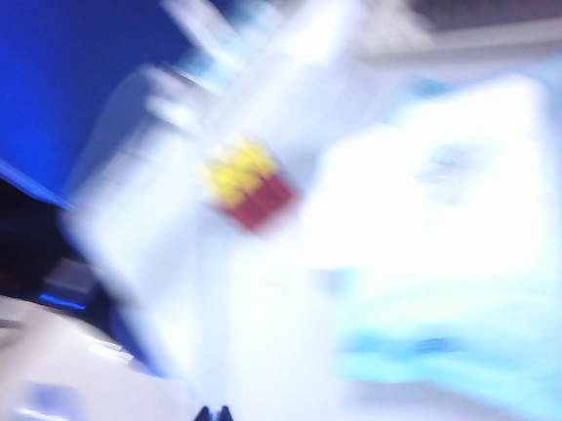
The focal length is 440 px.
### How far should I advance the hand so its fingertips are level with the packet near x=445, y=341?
3.9 in

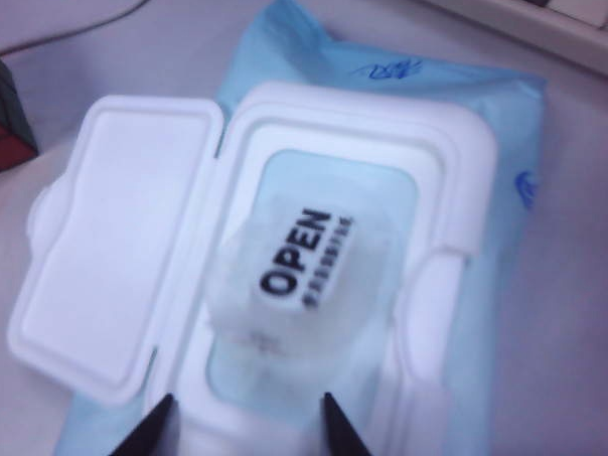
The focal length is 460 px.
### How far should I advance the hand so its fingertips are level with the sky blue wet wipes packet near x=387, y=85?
4.3 in

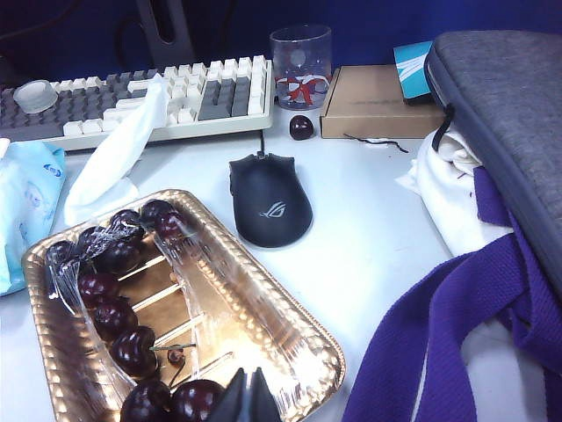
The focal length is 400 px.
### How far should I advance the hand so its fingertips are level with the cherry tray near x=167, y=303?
5.5 in

